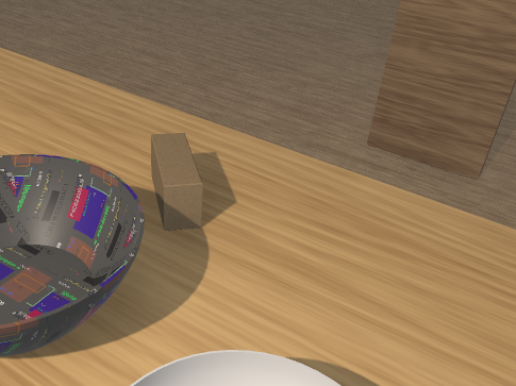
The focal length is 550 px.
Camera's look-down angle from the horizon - 33 deg
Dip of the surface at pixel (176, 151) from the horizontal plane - 0 deg
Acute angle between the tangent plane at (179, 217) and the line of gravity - 0 deg
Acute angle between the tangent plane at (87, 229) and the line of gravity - 36 deg
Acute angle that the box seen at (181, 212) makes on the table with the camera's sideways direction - 74 deg
